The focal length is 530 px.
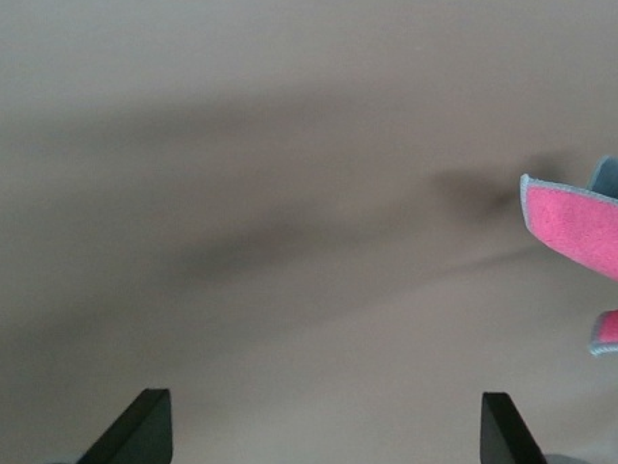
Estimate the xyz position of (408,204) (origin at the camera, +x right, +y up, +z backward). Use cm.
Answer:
(8.6, 2.4, -44.8)

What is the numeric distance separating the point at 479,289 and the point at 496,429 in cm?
39.5

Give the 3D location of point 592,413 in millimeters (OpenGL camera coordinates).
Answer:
(358, -229, -639)

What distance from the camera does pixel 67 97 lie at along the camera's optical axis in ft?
1.173

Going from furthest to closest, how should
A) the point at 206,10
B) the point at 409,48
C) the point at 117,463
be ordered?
the point at 409,48 → the point at 206,10 → the point at 117,463

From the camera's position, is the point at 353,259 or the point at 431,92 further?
the point at 353,259

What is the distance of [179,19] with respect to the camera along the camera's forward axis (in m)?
0.352

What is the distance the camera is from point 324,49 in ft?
1.241

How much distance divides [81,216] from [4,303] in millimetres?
85

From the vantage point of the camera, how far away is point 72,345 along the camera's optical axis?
0.429 meters

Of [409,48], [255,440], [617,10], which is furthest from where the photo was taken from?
[255,440]

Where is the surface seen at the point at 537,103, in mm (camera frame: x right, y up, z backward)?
(198, 111, -433)

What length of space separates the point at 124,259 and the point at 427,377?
31.6 centimetres

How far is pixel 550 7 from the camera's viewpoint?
15.81 inches

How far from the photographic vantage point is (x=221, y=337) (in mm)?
457

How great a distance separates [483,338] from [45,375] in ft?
1.304

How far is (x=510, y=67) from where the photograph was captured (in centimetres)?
41.4

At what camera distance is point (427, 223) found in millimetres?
460

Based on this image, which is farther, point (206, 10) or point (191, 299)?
point (191, 299)

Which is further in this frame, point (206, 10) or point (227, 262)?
point (227, 262)

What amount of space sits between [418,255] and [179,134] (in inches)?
9.05

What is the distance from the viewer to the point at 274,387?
0.492 meters
